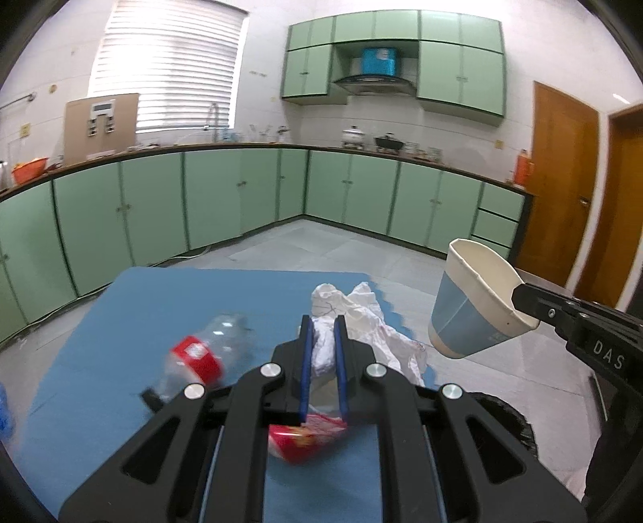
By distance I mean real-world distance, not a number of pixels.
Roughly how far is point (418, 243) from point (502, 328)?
2.069 m

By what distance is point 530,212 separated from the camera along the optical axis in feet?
4.653

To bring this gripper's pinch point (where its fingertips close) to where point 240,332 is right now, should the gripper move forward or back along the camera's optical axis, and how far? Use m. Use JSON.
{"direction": "forward", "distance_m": 0.134}

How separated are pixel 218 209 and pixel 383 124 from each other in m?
1.912

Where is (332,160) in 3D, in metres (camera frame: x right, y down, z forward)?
(0.078, -0.978, 2.205)

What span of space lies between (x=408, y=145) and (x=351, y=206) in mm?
794

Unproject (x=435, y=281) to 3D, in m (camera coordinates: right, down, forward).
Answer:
(0.776, 0.122, 1.617)

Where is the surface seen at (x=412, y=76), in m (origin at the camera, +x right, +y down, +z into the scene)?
(0.921, -1.972, 1.930)

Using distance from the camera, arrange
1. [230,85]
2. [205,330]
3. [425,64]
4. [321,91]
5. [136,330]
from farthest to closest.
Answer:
[321,91] > [230,85] > [425,64] > [136,330] > [205,330]

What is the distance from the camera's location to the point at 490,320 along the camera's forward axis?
0.119 m

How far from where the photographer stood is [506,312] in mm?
110

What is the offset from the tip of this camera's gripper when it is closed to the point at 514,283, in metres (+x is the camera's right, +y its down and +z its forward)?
(0.131, -0.021, 0.003)

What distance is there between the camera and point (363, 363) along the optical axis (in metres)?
0.088

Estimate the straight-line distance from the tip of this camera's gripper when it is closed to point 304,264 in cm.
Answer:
154.9

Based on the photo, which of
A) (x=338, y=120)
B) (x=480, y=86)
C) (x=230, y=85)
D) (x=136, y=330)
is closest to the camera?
(x=136, y=330)

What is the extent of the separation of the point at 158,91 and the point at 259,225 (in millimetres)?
1508

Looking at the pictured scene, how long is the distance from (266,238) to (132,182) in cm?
120.6

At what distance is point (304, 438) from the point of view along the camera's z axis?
152 mm

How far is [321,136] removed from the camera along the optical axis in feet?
8.964

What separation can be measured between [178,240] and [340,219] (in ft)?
4.928

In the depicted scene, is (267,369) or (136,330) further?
(136,330)

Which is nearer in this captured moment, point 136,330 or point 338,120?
point 136,330

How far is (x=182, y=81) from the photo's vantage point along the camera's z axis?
1369 mm

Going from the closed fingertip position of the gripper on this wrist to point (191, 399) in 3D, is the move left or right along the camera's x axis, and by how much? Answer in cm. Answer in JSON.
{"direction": "left", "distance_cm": 4.2}

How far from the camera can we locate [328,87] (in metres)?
2.047

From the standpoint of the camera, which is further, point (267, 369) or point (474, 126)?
point (474, 126)

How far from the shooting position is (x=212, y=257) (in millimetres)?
1641
